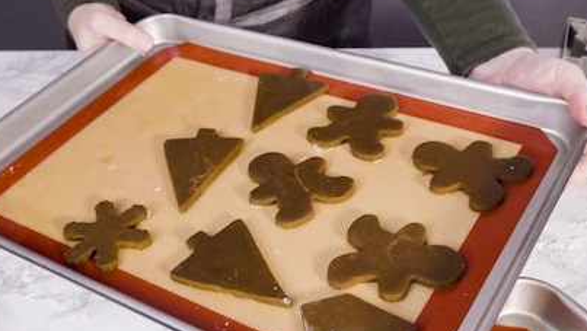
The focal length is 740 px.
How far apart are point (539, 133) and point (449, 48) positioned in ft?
0.87

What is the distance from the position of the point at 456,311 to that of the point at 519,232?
109 mm

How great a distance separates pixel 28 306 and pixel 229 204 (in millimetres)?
321

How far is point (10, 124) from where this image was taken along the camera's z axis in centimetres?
84

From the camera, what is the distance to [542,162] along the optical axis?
783mm

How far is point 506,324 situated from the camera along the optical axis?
0.80 m

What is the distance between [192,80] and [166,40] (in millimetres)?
107

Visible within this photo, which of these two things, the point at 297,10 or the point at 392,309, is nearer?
the point at 392,309

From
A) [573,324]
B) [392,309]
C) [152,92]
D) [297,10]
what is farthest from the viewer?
[297,10]

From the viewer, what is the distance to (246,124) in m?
0.87

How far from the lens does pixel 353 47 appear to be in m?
1.47

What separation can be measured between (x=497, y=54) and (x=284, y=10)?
0.43 meters

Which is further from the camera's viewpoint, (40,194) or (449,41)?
(449,41)

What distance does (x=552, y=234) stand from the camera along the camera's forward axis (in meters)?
1.00

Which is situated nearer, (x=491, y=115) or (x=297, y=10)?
(x=491, y=115)

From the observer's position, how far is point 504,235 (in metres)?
0.70

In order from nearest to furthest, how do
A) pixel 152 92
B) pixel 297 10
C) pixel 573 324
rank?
pixel 573 324 → pixel 152 92 → pixel 297 10

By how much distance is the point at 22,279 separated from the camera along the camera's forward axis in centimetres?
93

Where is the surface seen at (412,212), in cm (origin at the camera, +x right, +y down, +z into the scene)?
(12, 5, 74)

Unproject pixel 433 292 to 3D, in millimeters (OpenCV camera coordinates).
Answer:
(124, 112, 654)

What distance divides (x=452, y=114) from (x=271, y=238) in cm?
27

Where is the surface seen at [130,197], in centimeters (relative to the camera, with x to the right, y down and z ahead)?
(-17, 3, 78)

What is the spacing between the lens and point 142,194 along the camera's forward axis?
2.58 ft
